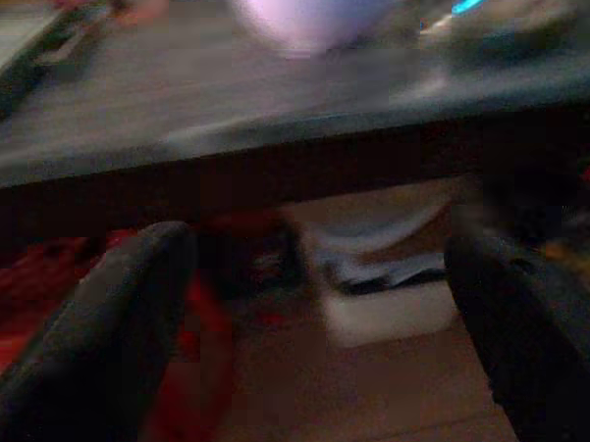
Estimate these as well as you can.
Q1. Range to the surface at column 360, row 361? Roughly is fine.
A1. about 88 cm

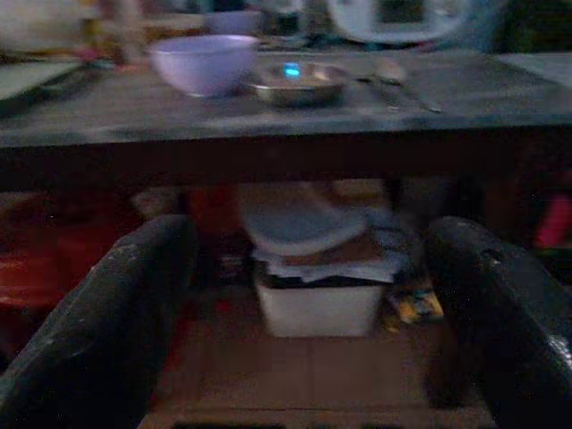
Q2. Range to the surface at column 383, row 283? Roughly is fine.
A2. about 88 cm

